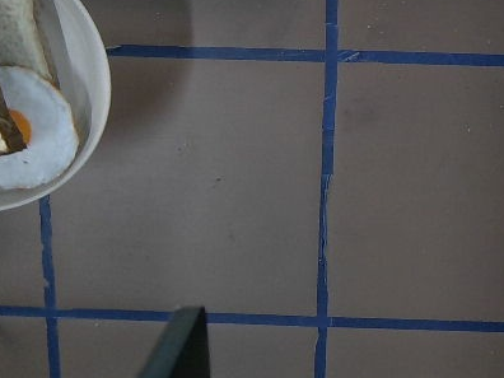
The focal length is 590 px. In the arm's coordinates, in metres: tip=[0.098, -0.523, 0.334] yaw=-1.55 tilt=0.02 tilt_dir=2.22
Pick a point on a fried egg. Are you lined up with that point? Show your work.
Fried egg: pixel (38, 108)
Spot straight below the gripper: (360, 122)
Gap right in the picture ≈ -0.236 m
Gap up in the picture ≈ 0.027 m
Picture right, in the arm's axes = (cos(yaw), sin(yaw)) = (cos(-1.55), sin(-1.55)) = (0.021, -1.000)
Picture up, in the arm's axes = (-sin(yaw), cos(yaw)) = (1.000, 0.021)
Move = gap right × picture right + gap up × picture up = -0.236 × (0.021, -1.000) + 0.027 × (1.000, 0.021) = (0.022, 0.237) m
Target = tip + move = (0.098, -0.523) + (0.022, 0.237) = (0.120, -0.286) m
Length of the move = √(0.022² + 0.237²) = 0.238 m
Lined up (within 0.02 m)? 0.238 ≥ 0.02, so no
